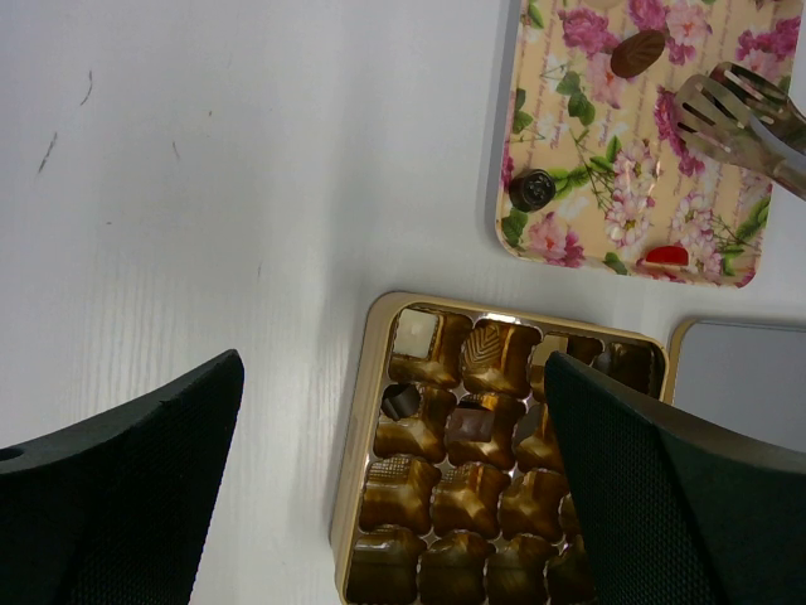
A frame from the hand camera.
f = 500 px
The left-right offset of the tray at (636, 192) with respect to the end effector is 16.8 centimeters to the right.
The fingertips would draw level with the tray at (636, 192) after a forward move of 19.8 centimeters.
